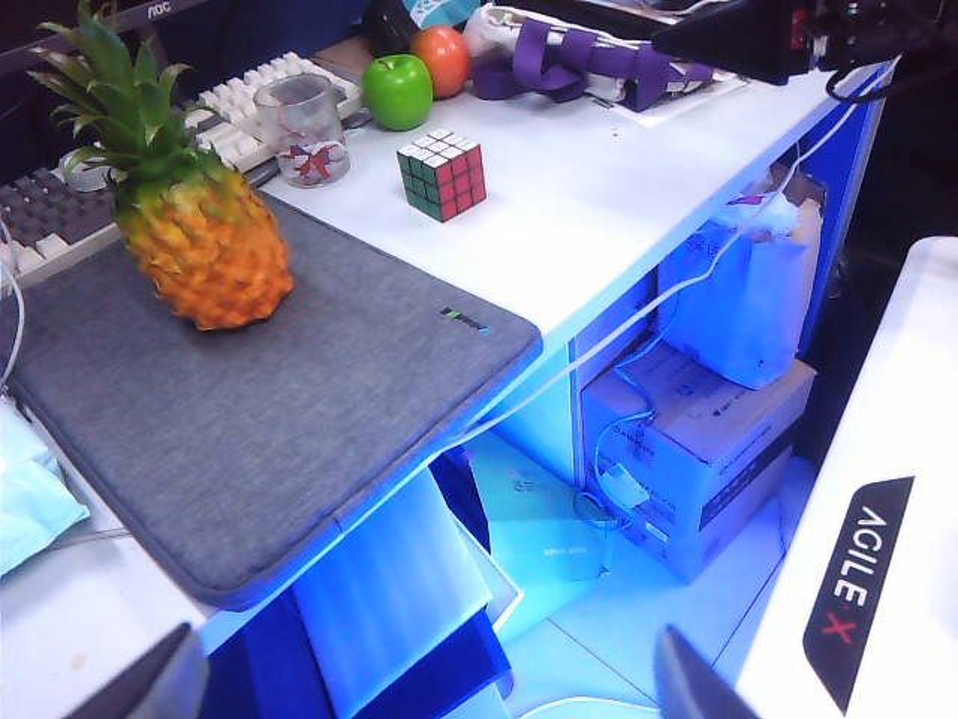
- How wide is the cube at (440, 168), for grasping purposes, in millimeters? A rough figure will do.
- 79 mm
